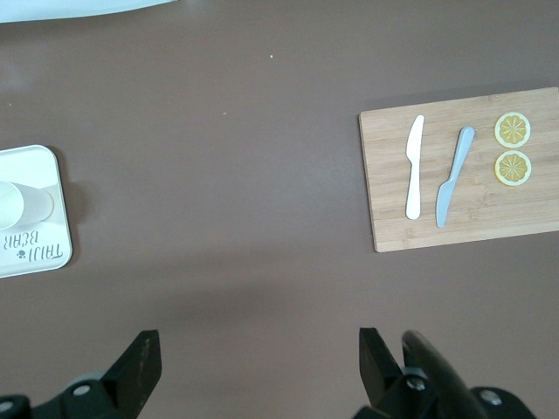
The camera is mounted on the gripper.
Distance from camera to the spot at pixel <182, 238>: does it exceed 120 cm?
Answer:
No
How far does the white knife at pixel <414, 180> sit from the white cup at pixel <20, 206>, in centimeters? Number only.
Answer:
64.0
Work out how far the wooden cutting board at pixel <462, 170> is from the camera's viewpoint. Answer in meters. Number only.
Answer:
0.563
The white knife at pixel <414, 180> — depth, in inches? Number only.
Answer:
22.3
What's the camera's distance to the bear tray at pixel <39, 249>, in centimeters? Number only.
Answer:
59.7
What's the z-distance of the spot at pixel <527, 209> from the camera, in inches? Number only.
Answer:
22.1
